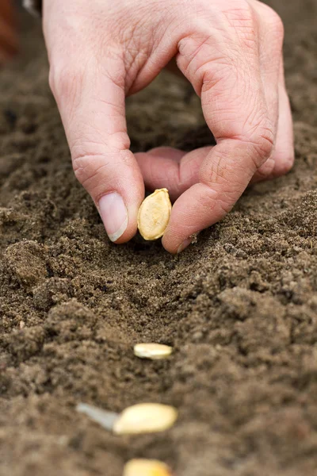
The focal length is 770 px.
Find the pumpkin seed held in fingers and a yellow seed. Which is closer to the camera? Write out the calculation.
Pumpkin seed held in fingers: at (154, 214), depth ≈ 27.0 cm
Yellow seed: at (145, 419), depth ≈ 20.9 cm
Depths: 20.9 < 27.0
Answer: yellow seed
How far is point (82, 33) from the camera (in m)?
0.288
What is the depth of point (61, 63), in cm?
28.8
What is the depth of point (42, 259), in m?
0.267
